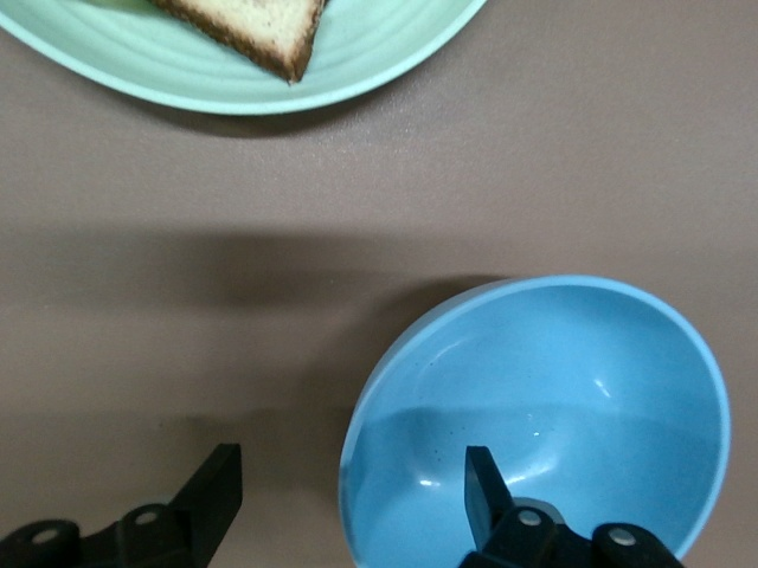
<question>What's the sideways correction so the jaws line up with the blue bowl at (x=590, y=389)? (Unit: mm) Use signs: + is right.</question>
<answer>95</answer>
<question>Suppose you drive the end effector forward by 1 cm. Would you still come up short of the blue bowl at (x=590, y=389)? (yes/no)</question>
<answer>Yes.</answer>
